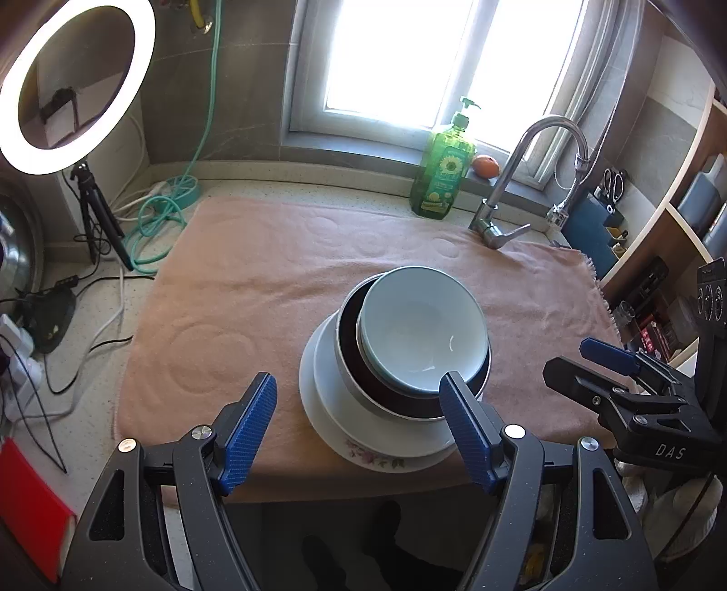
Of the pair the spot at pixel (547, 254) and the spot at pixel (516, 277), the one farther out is the spot at pixel (547, 254).
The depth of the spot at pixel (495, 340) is 0.371 m.
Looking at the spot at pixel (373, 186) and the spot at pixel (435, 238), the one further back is the spot at pixel (373, 186).
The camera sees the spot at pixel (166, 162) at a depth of 0.499 m.
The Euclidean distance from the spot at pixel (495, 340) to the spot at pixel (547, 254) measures 0.345 m.
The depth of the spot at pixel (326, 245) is 0.417 m.
